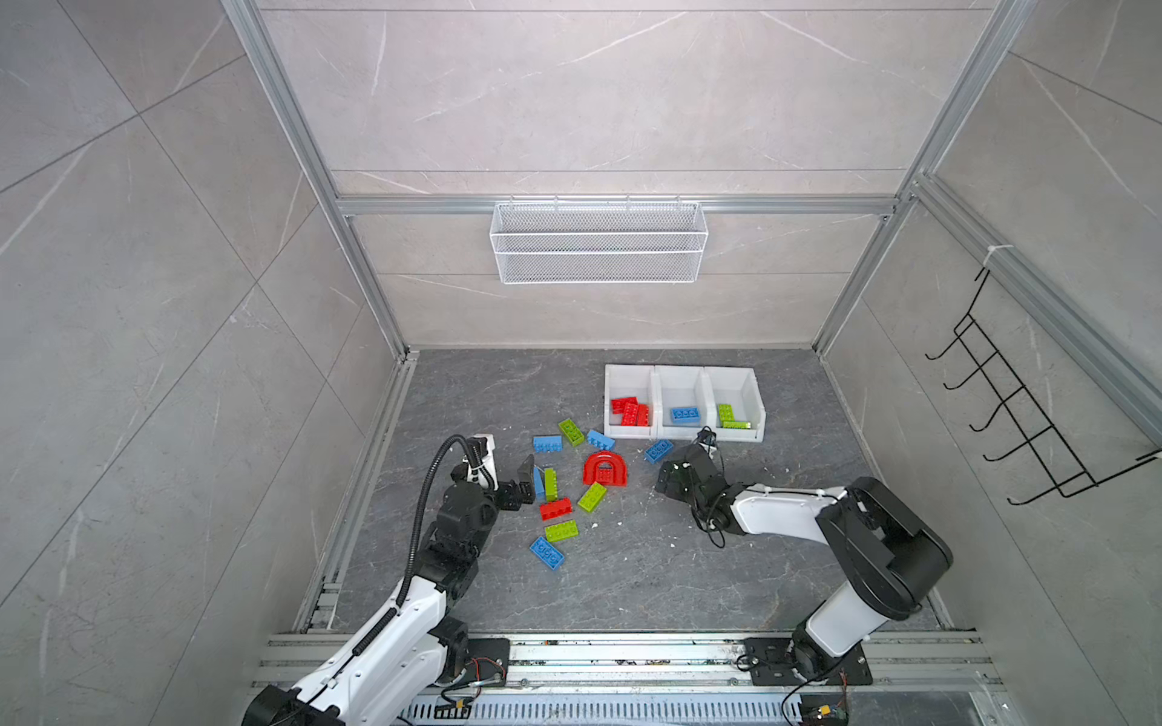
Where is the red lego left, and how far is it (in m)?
(549, 510), 0.911 m
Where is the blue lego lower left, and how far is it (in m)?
(552, 557), 0.849 m
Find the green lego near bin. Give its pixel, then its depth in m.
(725, 412), 1.079 m
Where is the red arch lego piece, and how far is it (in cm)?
(608, 468), 98.0 cm
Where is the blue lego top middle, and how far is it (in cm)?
(595, 438), 101.0 cm
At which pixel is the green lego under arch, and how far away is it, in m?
(596, 493), 0.937 m
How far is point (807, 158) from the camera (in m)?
0.880
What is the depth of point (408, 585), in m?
0.558
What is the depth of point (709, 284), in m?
1.107
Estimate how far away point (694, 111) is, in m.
0.810
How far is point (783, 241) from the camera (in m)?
1.019
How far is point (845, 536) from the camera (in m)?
0.472
